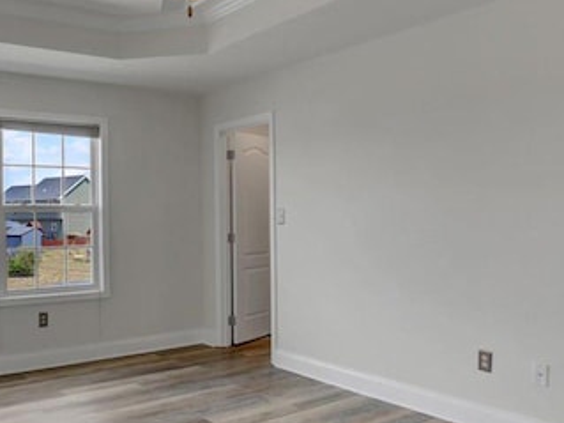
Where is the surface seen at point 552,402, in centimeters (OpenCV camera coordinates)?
(136, 98, 327)

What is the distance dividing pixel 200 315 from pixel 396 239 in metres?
2.39

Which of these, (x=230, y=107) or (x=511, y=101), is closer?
(x=511, y=101)

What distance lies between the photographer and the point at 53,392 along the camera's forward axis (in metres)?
3.99

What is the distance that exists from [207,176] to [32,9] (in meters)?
2.22

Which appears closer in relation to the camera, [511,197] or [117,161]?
[511,197]

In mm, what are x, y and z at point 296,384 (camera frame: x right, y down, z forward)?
(89, 1247, 4355)

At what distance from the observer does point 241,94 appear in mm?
5188

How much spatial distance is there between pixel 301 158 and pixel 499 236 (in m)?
1.65

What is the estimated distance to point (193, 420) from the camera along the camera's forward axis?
3544 millimetres

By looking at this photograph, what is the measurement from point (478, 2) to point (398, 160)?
101 cm

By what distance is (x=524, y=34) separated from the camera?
3.39 metres

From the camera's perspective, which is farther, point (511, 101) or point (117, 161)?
point (117, 161)

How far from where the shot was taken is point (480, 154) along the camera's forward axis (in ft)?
11.8

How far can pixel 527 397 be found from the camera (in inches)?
133

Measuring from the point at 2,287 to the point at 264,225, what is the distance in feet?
8.05

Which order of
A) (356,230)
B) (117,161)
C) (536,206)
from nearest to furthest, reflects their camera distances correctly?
(536,206) → (356,230) → (117,161)

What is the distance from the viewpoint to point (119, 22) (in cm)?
427

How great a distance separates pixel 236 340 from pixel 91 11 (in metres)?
3.12

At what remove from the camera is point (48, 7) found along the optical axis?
3.93 m

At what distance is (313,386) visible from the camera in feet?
14.2

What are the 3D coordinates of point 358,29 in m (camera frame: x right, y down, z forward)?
(0.46, -1.13, 3.86)

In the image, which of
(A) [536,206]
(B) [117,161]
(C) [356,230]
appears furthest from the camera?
(B) [117,161]
